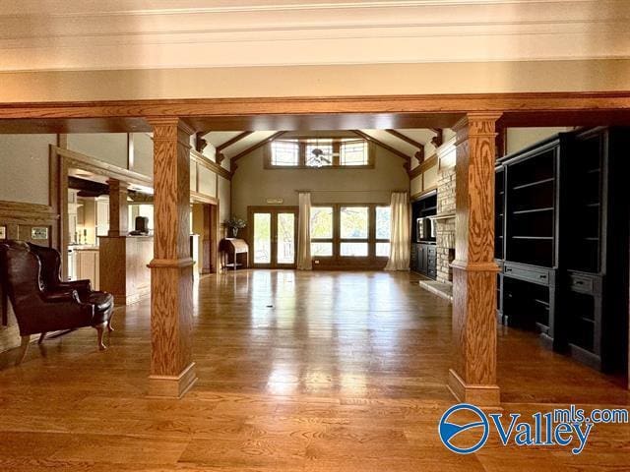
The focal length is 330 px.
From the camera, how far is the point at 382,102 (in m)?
2.24

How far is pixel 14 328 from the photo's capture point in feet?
11.2

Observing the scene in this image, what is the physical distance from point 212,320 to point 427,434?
319 centimetres

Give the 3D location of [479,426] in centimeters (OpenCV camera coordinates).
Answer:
(103, 119, 208)

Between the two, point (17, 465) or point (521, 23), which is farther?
point (521, 23)

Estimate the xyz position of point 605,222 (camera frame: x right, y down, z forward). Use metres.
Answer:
(2.52, -0.12, 2.89)

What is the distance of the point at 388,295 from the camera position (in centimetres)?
629

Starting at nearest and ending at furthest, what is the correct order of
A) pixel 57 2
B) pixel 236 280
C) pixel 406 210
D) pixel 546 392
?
pixel 57 2 → pixel 546 392 → pixel 236 280 → pixel 406 210

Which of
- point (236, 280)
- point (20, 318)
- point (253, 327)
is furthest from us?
point (236, 280)

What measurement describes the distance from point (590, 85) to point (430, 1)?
1184 millimetres

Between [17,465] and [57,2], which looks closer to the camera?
[17,465]

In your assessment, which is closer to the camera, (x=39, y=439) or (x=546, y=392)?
(x=39, y=439)

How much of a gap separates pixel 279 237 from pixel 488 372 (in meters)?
9.13

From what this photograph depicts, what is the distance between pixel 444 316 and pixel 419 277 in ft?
13.7

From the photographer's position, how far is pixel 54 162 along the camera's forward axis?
157 inches

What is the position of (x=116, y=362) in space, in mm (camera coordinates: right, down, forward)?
(-1816, 1158, 3053)

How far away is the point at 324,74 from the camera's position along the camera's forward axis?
229cm

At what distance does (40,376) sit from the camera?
2758 millimetres

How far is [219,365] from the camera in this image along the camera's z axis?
9.75ft

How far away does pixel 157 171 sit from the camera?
93.1 inches

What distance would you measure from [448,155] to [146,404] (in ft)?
23.6

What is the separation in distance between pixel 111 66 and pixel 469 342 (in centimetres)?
315

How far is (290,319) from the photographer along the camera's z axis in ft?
14.8
